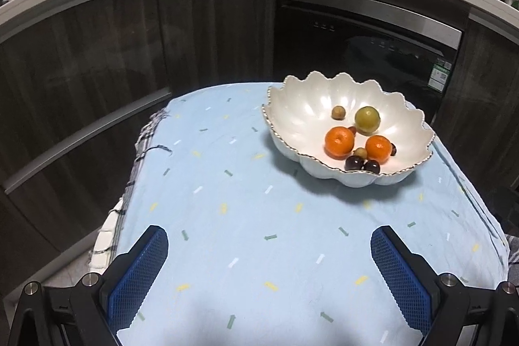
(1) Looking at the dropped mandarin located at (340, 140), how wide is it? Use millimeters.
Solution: 46
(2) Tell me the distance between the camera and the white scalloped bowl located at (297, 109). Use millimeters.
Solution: 450
